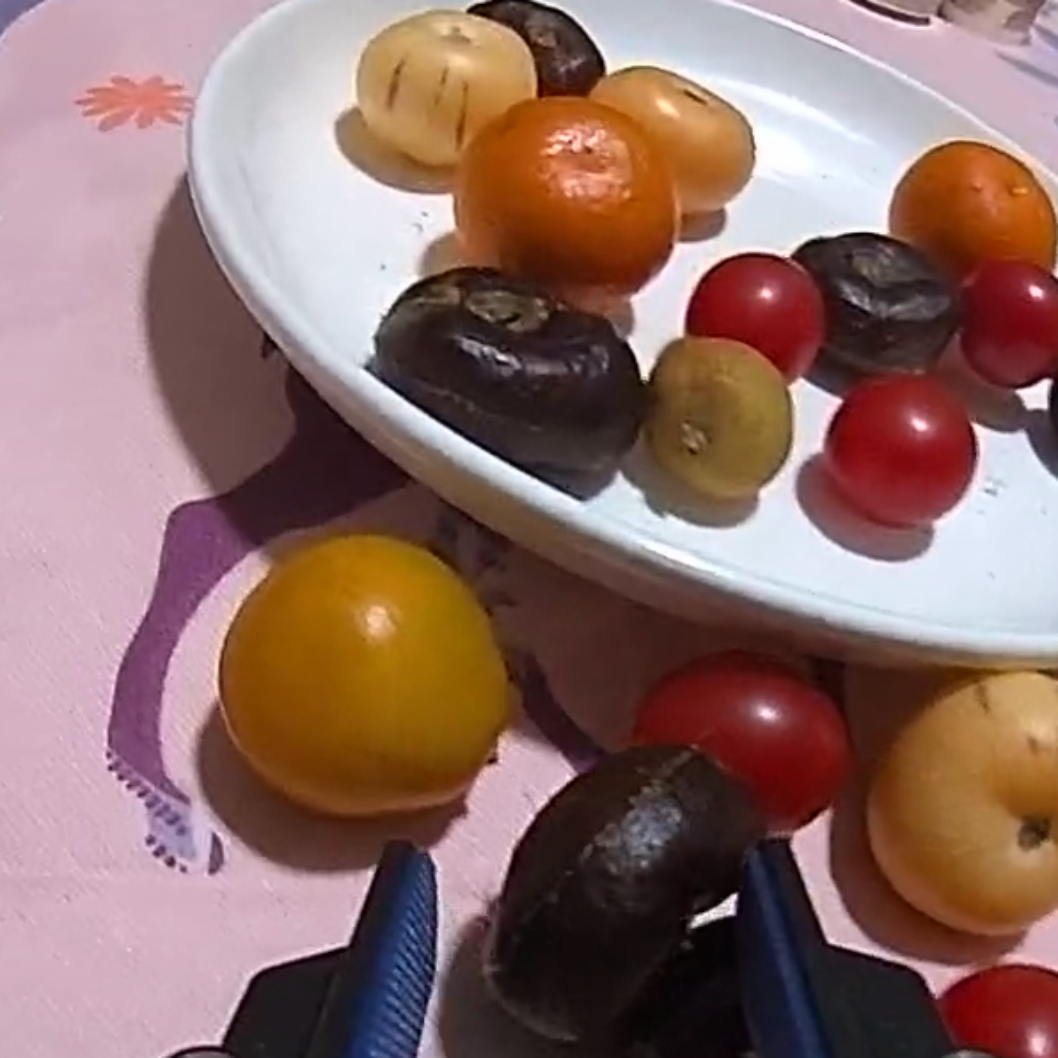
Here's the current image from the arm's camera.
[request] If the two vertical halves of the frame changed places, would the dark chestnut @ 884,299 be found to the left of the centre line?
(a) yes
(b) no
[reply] a
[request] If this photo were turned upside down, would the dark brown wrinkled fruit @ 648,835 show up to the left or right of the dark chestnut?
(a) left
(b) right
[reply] b
